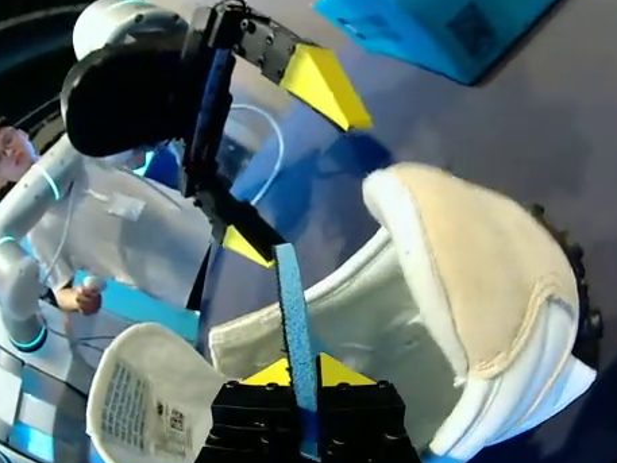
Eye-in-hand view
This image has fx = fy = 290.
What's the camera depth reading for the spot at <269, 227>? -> approx. 6.8 inches
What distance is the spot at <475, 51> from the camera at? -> approx. 7.3 inches
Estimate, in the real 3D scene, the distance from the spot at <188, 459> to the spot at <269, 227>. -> approx. 5.5 inches
